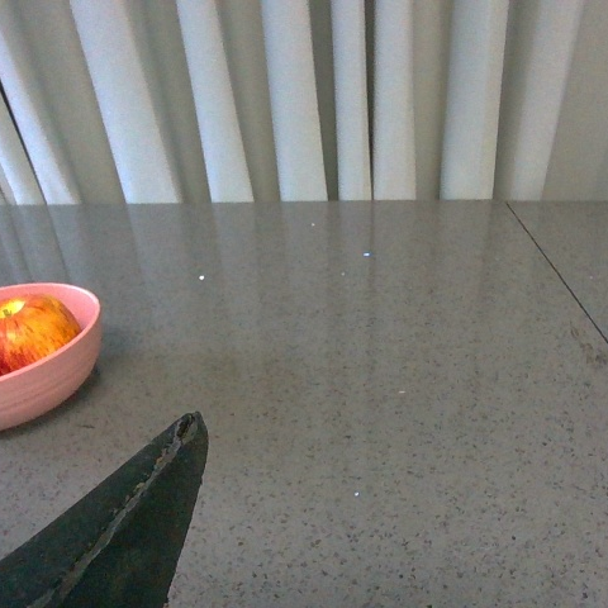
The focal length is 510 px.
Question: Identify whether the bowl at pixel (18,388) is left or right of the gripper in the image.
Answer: left

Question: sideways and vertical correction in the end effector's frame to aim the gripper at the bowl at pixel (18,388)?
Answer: Move the gripper 20 centimetres to the left and 11 centimetres down.

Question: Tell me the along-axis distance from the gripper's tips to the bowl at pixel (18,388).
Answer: Something like 15 centimetres.

